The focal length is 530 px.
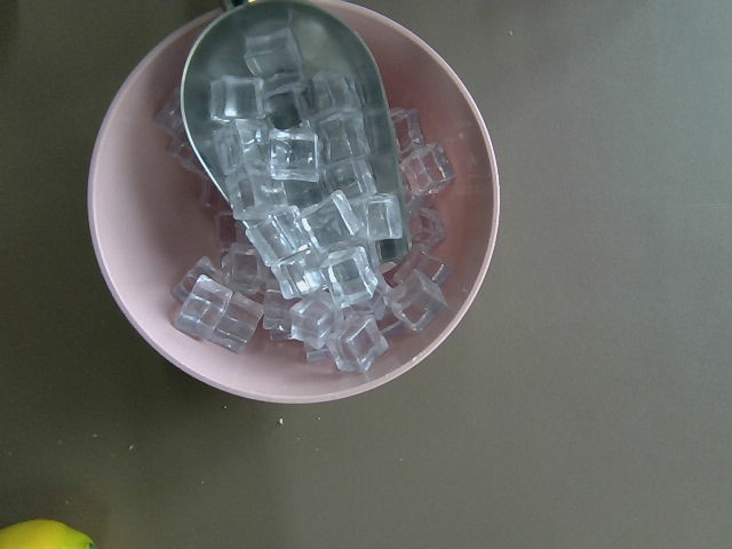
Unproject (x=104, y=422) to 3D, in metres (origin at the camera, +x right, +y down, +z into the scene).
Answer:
(-0.172, 0.098, 0.346)

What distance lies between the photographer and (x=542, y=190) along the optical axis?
0.362 m

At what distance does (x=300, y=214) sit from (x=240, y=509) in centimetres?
20.8

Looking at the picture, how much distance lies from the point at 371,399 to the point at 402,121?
0.180m

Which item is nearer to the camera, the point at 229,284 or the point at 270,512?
the point at 229,284

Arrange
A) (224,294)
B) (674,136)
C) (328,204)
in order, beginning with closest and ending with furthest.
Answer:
(328,204), (224,294), (674,136)

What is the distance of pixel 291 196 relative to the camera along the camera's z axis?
26.9 cm

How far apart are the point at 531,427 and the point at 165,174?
0.284m

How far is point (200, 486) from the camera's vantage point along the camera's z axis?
0.348m

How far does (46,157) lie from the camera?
1.140 ft

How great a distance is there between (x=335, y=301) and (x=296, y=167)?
71 mm

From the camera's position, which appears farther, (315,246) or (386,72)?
(386,72)

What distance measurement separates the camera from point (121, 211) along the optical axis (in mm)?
272

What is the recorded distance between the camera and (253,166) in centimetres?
26.8

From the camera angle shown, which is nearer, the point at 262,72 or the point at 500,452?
the point at 262,72

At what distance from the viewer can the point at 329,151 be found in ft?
0.885

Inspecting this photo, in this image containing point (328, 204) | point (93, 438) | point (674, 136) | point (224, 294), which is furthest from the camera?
point (674, 136)

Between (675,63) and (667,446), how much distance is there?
0.266 meters

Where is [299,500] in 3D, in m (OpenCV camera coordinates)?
(-0.045, 0.151, 0.351)

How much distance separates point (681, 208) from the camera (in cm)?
36.7

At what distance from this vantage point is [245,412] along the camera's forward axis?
35.0cm

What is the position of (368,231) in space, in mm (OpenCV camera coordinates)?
(1, -21, 266)

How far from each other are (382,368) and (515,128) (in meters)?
0.199
